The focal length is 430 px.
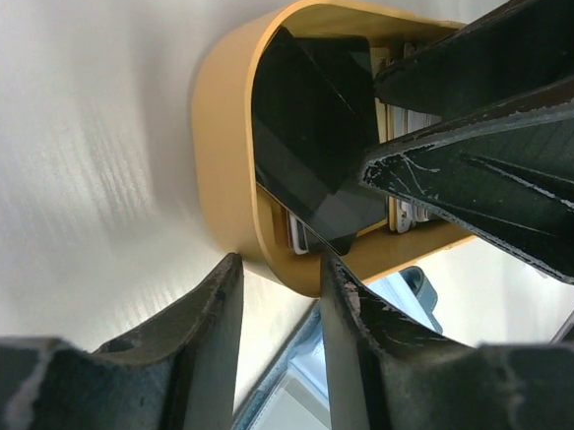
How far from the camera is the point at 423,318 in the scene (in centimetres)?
23.9

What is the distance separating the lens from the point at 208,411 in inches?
2.92

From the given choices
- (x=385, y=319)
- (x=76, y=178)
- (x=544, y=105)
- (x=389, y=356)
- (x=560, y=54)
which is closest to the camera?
(x=389, y=356)

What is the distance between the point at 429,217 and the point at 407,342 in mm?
149

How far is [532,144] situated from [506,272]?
0.842ft

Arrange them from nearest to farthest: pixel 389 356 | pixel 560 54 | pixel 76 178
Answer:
pixel 389 356 → pixel 76 178 → pixel 560 54

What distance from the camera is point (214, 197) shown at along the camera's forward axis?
148mm

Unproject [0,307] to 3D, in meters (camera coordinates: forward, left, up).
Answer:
(0.124, 0.084, -0.027)

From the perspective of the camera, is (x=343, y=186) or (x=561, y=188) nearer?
(x=561, y=188)

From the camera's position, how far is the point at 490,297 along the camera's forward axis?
330 millimetres

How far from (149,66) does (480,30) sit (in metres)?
0.127

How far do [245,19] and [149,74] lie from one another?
0.154 ft

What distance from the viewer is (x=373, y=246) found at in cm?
19.2

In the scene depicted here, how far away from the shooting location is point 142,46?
0.462ft

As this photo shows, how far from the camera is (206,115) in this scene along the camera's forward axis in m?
0.139

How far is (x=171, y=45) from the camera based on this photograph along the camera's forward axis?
147 mm

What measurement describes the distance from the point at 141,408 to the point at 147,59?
0.123 meters

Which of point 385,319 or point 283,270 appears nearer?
point 385,319

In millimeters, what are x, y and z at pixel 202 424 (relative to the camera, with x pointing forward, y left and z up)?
(69, 14, -34)

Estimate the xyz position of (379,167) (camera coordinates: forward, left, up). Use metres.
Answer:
(0.140, -0.030, 0.016)

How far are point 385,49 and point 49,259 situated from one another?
163mm

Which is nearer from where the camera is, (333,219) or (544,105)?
(544,105)

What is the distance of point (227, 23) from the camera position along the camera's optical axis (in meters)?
0.160
